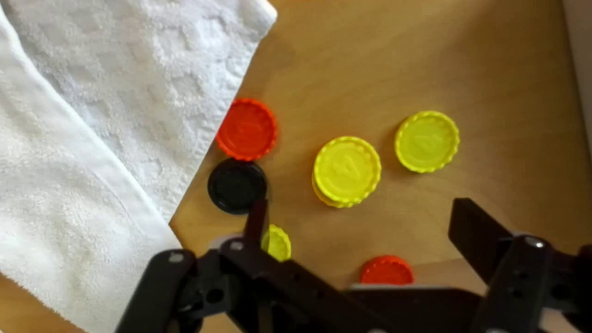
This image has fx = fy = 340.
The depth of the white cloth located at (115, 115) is 16.7cm.
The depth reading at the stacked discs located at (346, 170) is 16.0cm.
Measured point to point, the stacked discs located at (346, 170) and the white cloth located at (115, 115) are 11.6cm apart.
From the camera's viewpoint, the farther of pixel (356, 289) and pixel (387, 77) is pixel (387, 77).
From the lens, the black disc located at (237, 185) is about 18.0cm away.
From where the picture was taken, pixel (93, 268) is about 18.5cm away.
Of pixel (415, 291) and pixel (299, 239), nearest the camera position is pixel (415, 291).
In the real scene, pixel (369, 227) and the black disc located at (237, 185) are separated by 7.8cm, point to point.
